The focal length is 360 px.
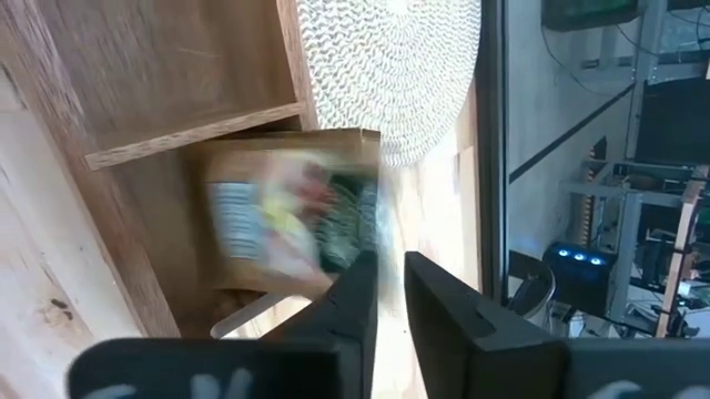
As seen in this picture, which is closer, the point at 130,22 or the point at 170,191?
the point at 130,22

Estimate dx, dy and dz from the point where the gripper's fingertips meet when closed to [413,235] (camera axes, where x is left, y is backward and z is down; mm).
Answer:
(-33, -171, 7)

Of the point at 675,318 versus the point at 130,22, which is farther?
the point at 675,318

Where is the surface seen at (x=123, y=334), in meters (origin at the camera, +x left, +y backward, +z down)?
(0.097, -0.150, 0.055)

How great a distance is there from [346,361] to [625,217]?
3707mm

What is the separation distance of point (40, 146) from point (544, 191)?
318.7 cm

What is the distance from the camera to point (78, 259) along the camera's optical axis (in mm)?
135

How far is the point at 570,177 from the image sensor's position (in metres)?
3.276

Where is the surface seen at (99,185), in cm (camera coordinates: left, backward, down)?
(6.8, -9.4, -0.4)

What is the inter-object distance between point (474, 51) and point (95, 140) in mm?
264

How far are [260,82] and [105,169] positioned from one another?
6.5 centimetres

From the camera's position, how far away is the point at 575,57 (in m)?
2.768

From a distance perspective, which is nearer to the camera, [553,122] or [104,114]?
[104,114]

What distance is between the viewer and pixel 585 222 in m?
3.525

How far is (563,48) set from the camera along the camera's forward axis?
8.501 feet

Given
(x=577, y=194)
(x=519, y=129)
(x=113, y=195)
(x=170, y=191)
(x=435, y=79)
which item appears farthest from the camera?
(x=577, y=194)

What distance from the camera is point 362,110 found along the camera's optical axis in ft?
0.680

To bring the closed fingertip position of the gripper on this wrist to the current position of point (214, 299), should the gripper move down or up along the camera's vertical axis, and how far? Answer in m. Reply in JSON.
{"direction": "down", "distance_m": 0.024}

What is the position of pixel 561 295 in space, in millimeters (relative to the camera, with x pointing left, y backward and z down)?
(-1947, -3398, 885)

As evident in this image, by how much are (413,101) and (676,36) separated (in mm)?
2974

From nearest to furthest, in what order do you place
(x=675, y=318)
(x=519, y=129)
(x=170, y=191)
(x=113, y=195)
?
(x=113, y=195), (x=170, y=191), (x=519, y=129), (x=675, y=318)

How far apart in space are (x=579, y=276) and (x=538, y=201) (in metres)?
0.981

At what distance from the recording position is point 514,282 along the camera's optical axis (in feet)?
1.387

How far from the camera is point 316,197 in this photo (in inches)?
5.22

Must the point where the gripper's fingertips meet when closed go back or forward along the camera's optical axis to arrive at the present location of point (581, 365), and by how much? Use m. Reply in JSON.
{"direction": "back", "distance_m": 0.073}

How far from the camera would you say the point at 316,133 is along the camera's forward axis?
0.418 ft

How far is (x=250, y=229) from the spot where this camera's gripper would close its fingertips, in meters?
0.064
